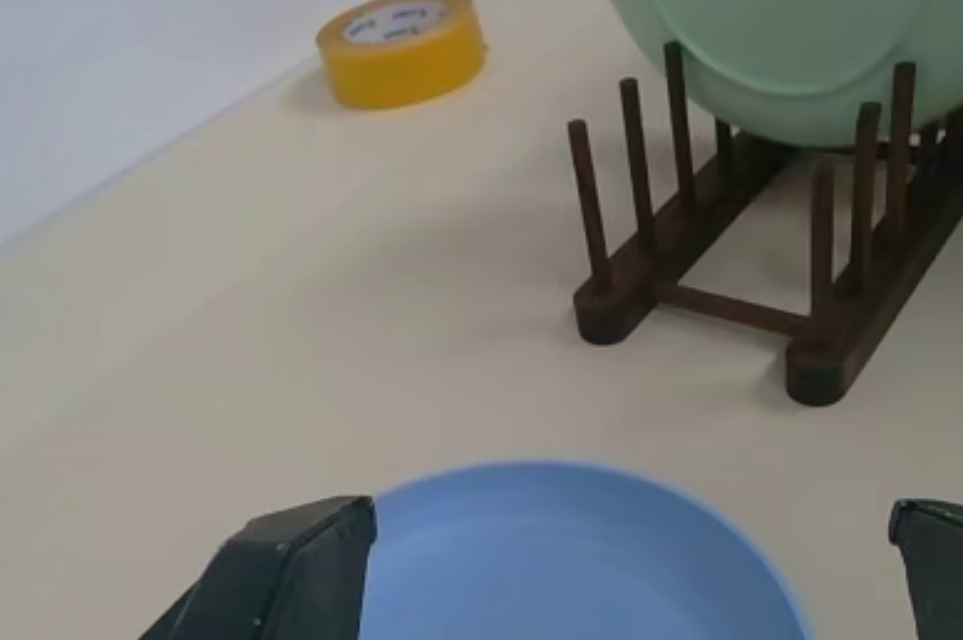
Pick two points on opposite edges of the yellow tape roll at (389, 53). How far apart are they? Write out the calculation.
Actual size ≈ 10.0 cm
Edges: (329, 74), (477, 24)
Apparent size = sqrt((477 - 329)^2 + (74 - 24)^2) = 156 px
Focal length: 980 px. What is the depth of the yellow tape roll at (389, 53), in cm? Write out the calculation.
Depth = focal length * actual size / apparent size = 980 * 10.0 / 156 = 62.8 cm
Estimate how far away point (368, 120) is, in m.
0.611
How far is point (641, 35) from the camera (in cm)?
41.1
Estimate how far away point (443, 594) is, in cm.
31.6
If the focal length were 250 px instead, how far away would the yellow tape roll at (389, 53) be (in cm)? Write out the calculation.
Depth = focal length * actual size / apparent size = 250 * 10.0 / 156 = 16.0 cm
